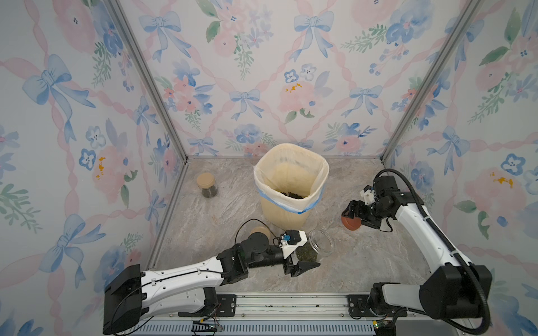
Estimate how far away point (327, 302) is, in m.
1.106
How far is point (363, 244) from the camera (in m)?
0.906
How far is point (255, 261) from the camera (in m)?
0.554
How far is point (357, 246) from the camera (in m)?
0.904
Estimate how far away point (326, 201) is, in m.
1.043
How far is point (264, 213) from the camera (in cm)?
98.3
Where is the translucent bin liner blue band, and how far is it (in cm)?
(291, 180), 99.7 cm
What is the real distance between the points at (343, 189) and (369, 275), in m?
0.425
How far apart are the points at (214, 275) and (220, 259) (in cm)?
4.5
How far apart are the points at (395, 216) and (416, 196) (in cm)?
7.5
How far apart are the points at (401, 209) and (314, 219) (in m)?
0.465
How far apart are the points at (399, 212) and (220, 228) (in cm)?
71.2
